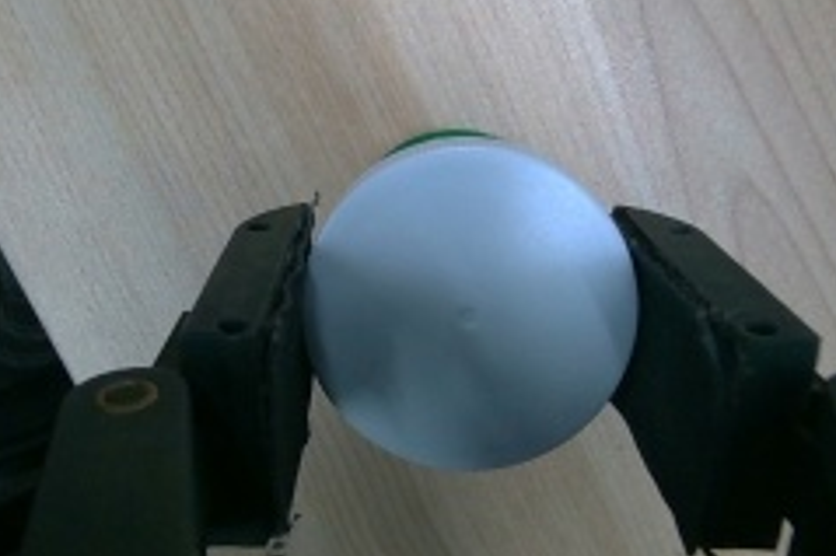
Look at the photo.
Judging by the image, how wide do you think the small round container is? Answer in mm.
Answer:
38 mm or so.
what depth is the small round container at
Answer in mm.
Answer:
I'd estimate 82 mm.
